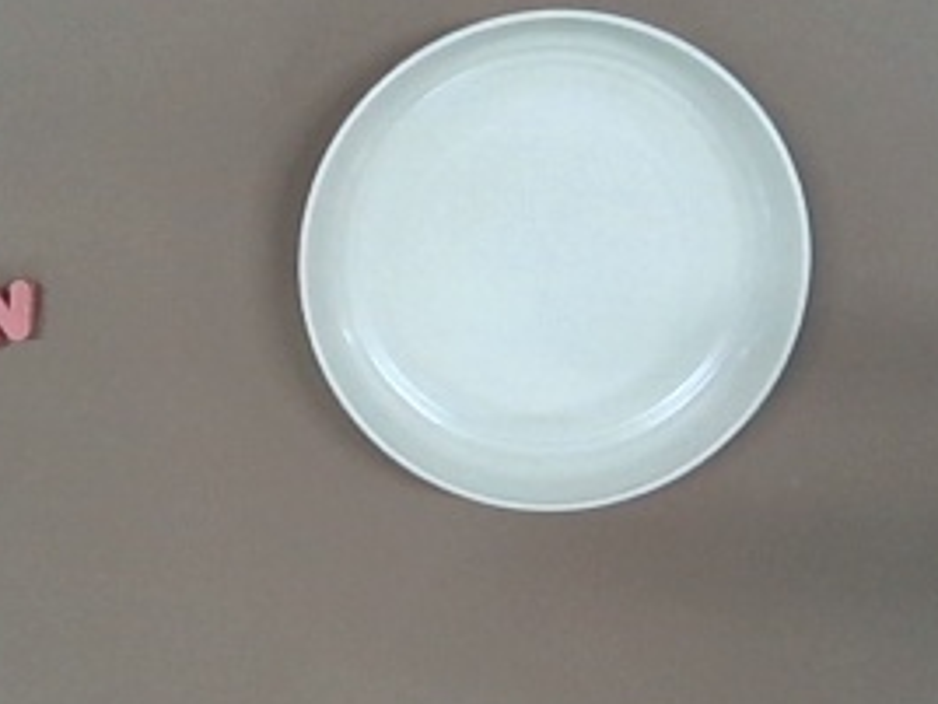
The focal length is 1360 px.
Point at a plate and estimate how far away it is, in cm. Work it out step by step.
Location: (558, 222)
Edges: (299, 260), (810, 260)
Apparent size = 810 - 299 = 511 px
Real size ≈ 19.8 cm
Distance = focal length * real size / apparent size = 1360 * 19.8 / 511 = 52.7 cm
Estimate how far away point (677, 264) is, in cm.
54.3
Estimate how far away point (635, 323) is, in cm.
55.1
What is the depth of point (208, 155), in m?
0.54
